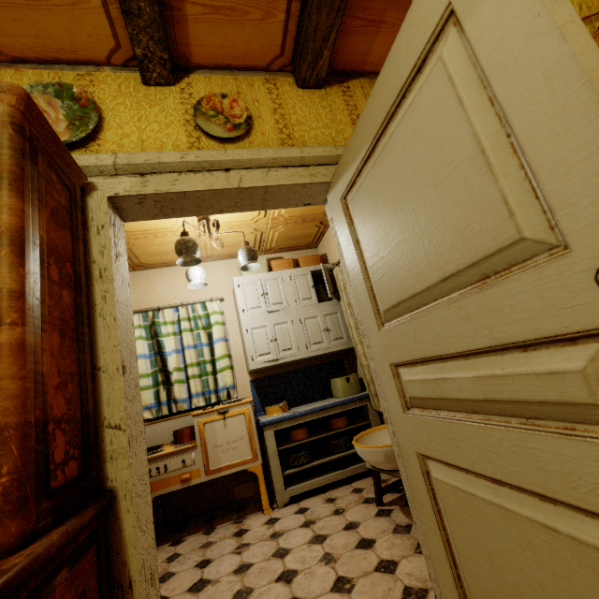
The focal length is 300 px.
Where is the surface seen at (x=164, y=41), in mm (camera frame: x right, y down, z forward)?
(-635, -1211, 1406)

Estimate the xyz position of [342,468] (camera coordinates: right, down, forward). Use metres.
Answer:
(0.45, 1.78, 3.15)

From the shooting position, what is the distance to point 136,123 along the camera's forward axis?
4.93 feet

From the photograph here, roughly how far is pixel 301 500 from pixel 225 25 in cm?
370

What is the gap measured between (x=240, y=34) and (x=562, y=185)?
1725 millimetres

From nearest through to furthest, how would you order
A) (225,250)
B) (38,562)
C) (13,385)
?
(38,562) → (13,385) → (225,250)

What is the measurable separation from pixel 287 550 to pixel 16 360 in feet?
7.46

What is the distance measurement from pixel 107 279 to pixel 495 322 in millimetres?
1380

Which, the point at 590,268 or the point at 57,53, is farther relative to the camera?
the point at 57,53

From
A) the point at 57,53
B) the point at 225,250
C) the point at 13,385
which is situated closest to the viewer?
the point at 13,385

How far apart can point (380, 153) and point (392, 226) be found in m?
0.28

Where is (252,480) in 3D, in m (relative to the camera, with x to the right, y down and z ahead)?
(-0.55, 2.09, 3.46)

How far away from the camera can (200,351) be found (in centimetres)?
366

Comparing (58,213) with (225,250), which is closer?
(58,213)

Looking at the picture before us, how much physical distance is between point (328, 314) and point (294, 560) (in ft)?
7.72

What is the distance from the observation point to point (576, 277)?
59 centimetres

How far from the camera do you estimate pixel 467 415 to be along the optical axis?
0.96 m

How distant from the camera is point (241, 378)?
12.3 feet

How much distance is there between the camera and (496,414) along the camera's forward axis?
0.85 meters

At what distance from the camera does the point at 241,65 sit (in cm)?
172

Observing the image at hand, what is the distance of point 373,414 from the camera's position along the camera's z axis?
3332mm

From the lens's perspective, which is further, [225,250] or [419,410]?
[225,250]

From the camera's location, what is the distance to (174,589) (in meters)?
2.03
